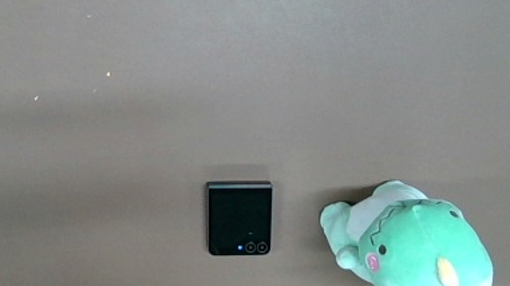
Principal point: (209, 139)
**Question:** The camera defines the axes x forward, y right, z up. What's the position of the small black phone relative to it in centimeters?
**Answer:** (57.4, 3.3, -8.6)

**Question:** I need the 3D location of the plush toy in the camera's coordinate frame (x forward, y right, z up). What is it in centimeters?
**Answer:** (41.4, 16.9, -9.5)

